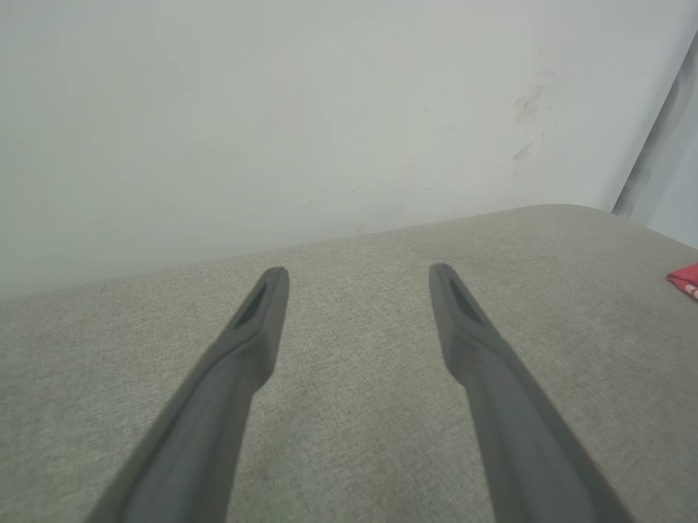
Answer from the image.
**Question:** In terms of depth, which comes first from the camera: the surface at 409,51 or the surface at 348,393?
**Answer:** surface at 348,393

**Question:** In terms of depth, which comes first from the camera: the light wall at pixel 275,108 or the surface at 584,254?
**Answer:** surface at 584,254

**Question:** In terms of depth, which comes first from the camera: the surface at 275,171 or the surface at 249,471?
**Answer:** surface at 249,471

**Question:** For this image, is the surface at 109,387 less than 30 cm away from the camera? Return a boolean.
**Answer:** True

